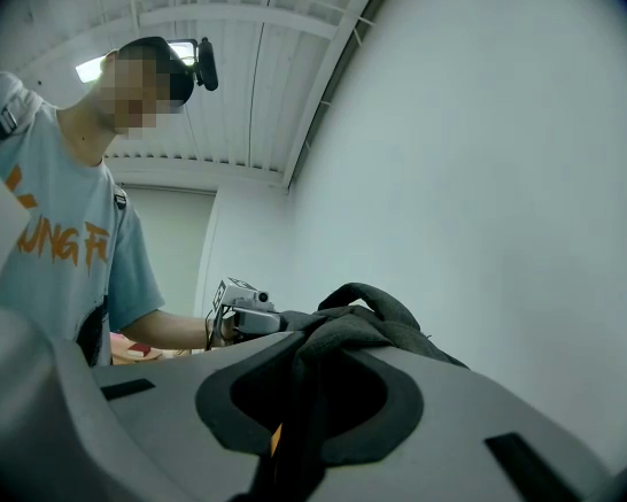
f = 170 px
The point at [190, 174] is further than the point at [431, 230] by how much? [metres] -> Approx. 1.67 m.
the depth at the point at [416, 139]? [metres] -> Approx. 0.44 m.
Could you estimate how far the point at [244, 136] is from the camera? [metres] -> Approx. 1.82 m.
From where the camera sits, does the point at [272, 148] lie nearer than the point at [388, 98]? Return a boolean. -> False
depth of the point at [163, 272]
[metres] -> Approx. 1.94 m.
